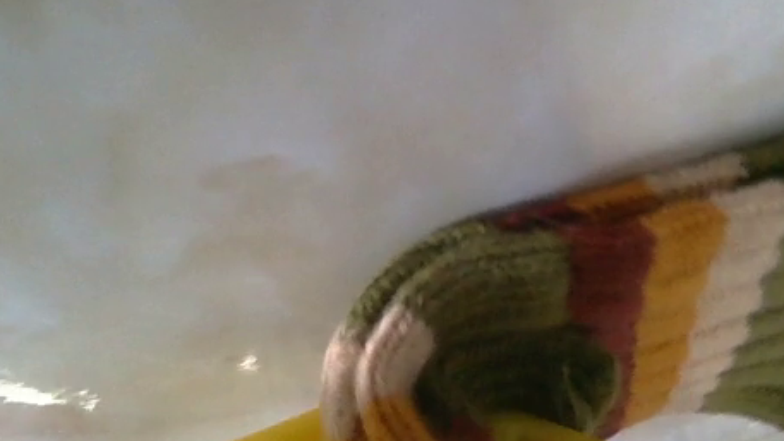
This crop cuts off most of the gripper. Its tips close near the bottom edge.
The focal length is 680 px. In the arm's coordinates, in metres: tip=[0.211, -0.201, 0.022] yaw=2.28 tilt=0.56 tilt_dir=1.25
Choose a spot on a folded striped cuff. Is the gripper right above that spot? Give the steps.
Folded striped cuff: at (464, 342)
Going straight down, the gripper lands at: (399, 361)
Gap right in the picture ~ 0.005 m
Gap up in the picture ~ 0.023 m
Picture right, in the arm's axes = (cos(yaw), sin(yaw)) = (cos(2.28), sin(2.28)) = (-0.651, 0.759)
Picture up, in the arm's axes = (-sin(yaw), cos(yaw)) = (-0.759, -0.651)
Move = gap right * picture right + gap up * picture up = 0.005 * (-0.651, 0.759) + 0.023 * (-0.759, -0.651) = (-0.021, -0.011) m
Goal = tip + move = (0.211, -0.201) + (-0.021, -0.011) = (0.190, -0.212) m
Distance to move = sqrt((-0.021)**2 + (-0.011)**2) = 0.024 m
Lined up (within 0.02 m)? 0.024 >= 0.02, so no
